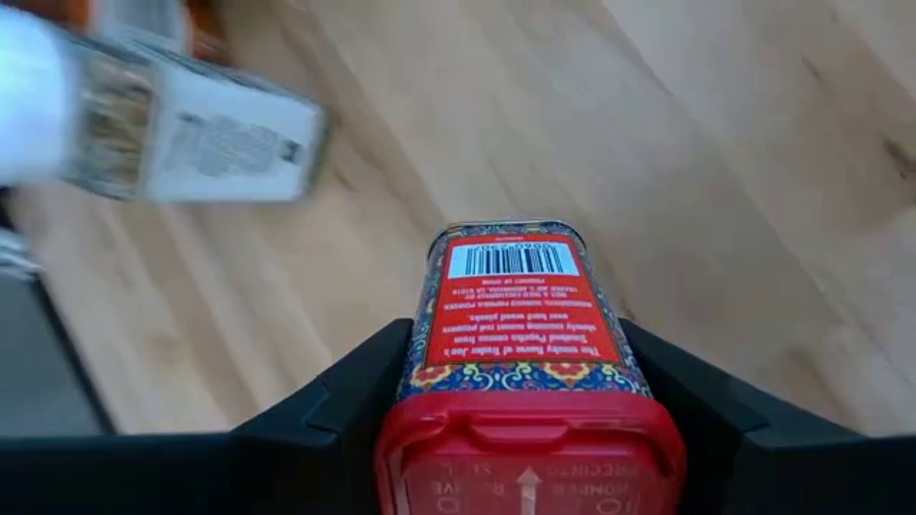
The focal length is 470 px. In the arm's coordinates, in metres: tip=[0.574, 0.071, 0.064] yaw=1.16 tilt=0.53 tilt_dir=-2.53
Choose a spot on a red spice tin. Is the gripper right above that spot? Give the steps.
Red spice tin: pixel (518, 302)
Going straight down, the gripper lands at: (580, 295)
Offset right in the image ≈ 0.010 m (measured parallel to the ground, though from here the point appears left of the landing spot)
Offset up in the image ≈ 0.014 m
Image right, in the arm's axes = (cos(yaw), sin(yaw)) = (cos(1.16), sin(1.16)) = (0.399, 0.917)
Image up, in the arm's axes = (-sin(yaw), cos(yaw)) = (-0.917, 0.399)
Move = offset right * image right + offset up * image up = 0.010 * (0.399, 0.917) + 0.014 * (-0.917, 0.399) = (-0.009, 0.015) m
Goal = tip + move = (0.574, 0.071) + (-0.009, 0.015) = (0.565, 0.086) m
Distance to move = sqrt((-0.009)^2 + 0.015^2) = 0.017 m
Lined up (within 0.02 m)? 0.017 < 0.02, so yes
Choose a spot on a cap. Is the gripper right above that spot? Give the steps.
Cap: pixel (530, 444)
Going straight down, the gripper lands at: (580, 295)
Offset right in the image ≈ 0.021 m (measured parallel to the ground, though from here the point appears left of the landing spot)
Offset up in the image ≈ 0.000 m
Image right, in the arm's axes = (cos(yaw), sin(yaw)) = (cos(1.16), sin(1.16)) = (0.399, 0.917)
Image up, in the arm's axes = (-sin(yaw), cos(yaw)) = (-0.917, 0.399)
Move = offset right * image right + offset up * image up = 0.021 * (0.399, 0.917) + 0.000 * (-0.917, 0.399) = (0.008, 0.019) m
Goal = tip + move = (0.574, 0.071) + (0.008, 0.019) = (0.582, 0.090) m
Distance to move = sqrt(0.008^2 + 0.019^2) = 0.021 m
Lined up (within 0.02 m)? 0.021 >= 0.02, so no
